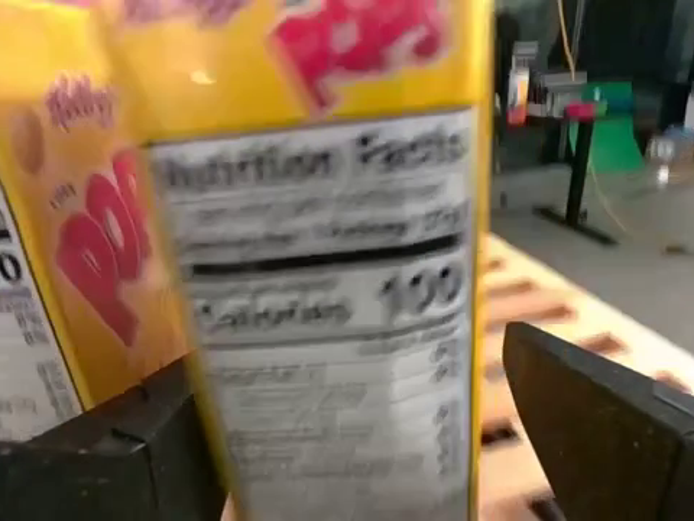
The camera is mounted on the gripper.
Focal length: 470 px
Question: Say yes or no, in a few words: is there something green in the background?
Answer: Yes, there is

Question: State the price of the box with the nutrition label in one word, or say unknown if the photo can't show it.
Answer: Unknown

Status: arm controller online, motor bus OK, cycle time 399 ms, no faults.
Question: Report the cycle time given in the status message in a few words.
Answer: 399 ms

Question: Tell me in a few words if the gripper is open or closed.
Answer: It is open

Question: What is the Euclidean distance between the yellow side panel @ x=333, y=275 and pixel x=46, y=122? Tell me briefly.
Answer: roughly 6.2cm

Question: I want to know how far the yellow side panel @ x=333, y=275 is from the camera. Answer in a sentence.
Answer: Its depth is about 5.4cm.

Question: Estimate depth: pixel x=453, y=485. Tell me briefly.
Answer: Approximately 6.9cm.

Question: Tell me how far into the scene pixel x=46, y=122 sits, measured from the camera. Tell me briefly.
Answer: Approximately 8.0cm.

